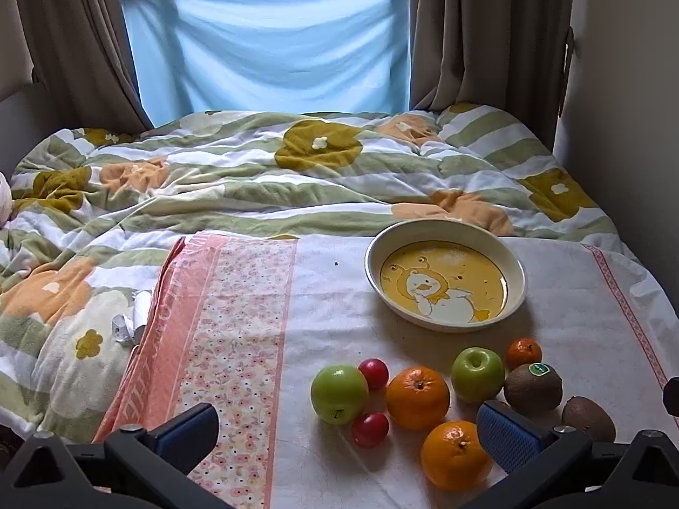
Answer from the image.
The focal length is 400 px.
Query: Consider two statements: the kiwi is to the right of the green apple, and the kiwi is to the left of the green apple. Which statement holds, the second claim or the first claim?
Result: the first claim
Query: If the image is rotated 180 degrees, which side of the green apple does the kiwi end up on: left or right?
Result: left
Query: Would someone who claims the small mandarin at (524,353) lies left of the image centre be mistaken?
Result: yes
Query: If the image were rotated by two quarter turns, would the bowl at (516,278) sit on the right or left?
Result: left
